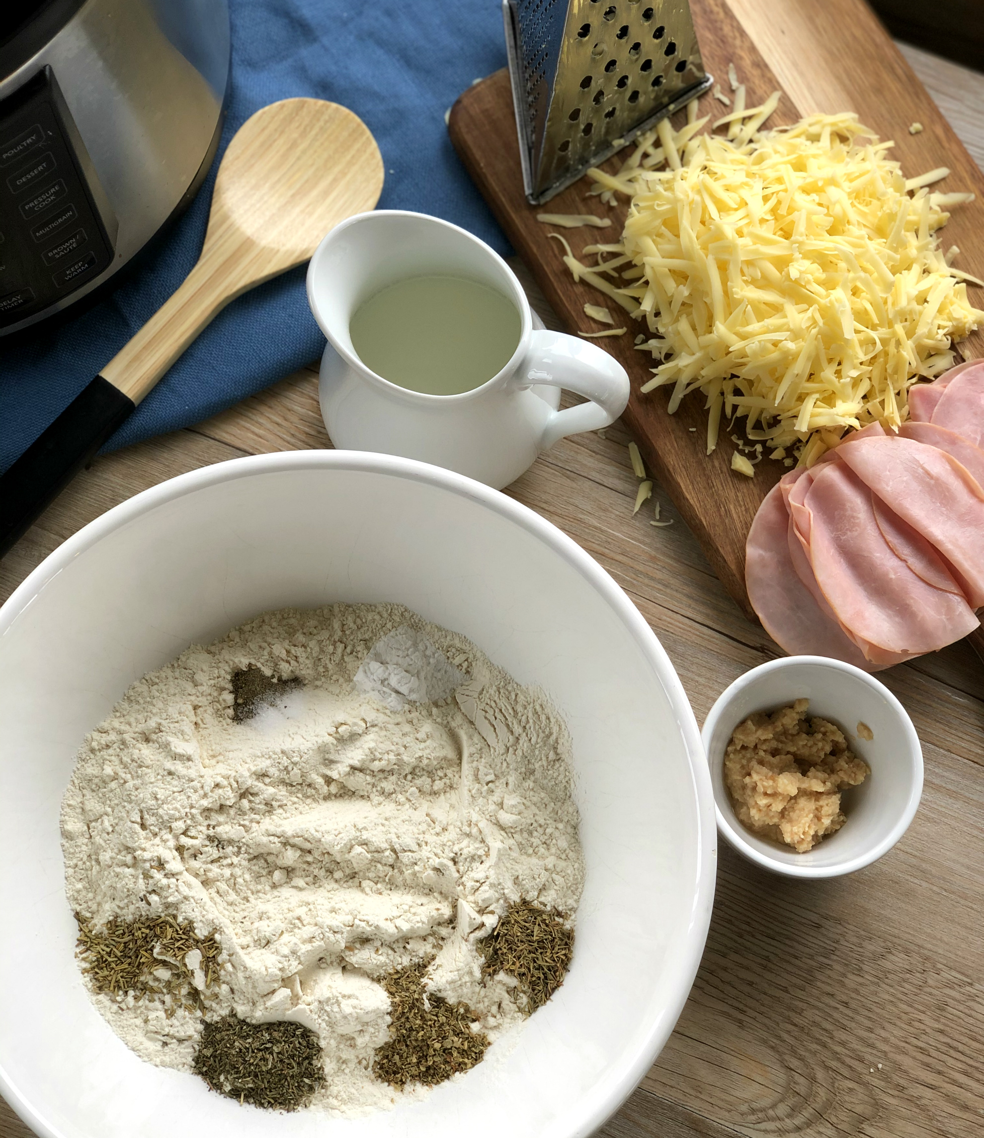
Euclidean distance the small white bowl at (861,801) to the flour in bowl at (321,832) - 200 mm
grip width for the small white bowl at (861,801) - 78 mm
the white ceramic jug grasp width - 111 mm
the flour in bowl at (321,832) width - 177 mm
